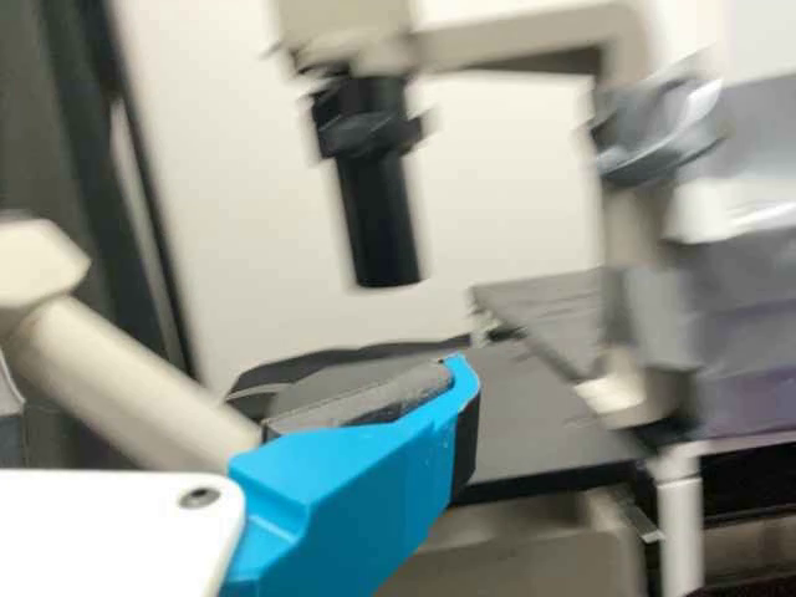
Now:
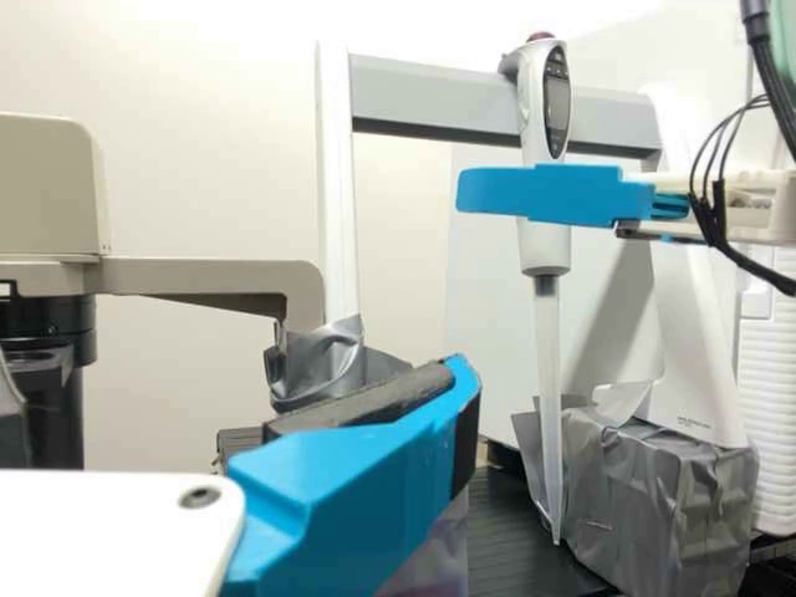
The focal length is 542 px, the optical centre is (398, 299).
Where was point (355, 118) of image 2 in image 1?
out of view
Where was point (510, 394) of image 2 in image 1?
out of view
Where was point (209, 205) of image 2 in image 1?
hidden
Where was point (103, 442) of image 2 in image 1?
[354, 316]
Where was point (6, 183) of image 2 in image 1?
out of view
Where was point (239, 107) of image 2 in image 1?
out of view
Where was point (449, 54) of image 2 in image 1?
out of view
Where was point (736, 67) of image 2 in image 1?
out of view
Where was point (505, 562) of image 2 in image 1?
out of view
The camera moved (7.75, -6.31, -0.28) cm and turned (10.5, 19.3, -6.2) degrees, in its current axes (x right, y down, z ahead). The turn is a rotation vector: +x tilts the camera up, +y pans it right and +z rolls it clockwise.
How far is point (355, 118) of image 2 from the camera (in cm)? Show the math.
In image 1: out of view, so can't triangulate
Depth ~ 36.2 cm
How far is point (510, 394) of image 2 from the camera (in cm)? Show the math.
In image 1: out of view, so can't triangulate
Depth ~ 60.8 cm
